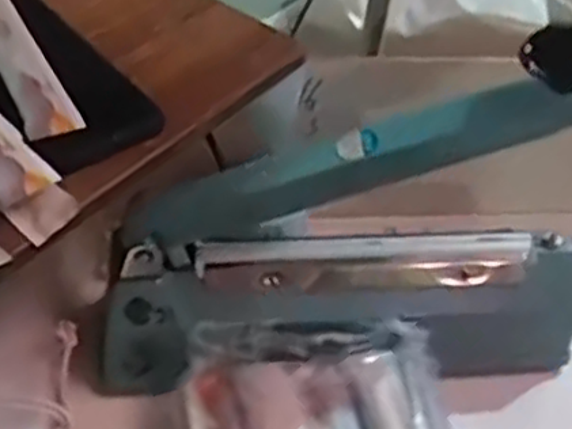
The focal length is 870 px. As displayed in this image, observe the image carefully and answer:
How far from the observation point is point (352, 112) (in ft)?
2.043

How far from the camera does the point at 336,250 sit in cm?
53.8

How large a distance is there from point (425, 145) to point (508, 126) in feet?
0.150

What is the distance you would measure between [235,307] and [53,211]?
0.444ft

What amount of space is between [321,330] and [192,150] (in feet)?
0.496

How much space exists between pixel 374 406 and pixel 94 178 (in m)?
0.203

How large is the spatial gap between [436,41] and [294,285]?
111.3 cm

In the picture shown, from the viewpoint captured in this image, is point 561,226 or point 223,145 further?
point 561,226

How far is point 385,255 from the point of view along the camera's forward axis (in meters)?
0.540

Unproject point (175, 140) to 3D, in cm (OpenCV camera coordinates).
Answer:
(-6.3, -4.3, 49.9)

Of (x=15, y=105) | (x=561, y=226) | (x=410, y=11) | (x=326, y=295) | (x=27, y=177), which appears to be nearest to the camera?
(x=27, y=177)

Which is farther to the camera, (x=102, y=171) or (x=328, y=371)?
(x=328, y=371)

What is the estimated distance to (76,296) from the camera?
59.6cm

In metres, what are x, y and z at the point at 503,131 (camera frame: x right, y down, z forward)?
(0.117, -0.045, 0.464)

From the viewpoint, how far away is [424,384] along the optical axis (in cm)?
51.5

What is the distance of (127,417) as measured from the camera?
53.3 cm

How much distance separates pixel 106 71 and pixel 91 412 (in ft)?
0.690

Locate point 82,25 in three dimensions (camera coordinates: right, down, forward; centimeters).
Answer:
(-13.5, -12.5, 57.6)

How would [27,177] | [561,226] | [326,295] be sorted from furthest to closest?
[561,226], [326,295], [27,177]

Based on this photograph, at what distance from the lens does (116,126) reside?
474mm

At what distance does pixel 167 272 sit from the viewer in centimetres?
51.5

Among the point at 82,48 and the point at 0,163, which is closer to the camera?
the point at 0,163

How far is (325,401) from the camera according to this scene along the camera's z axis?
496 millimetres
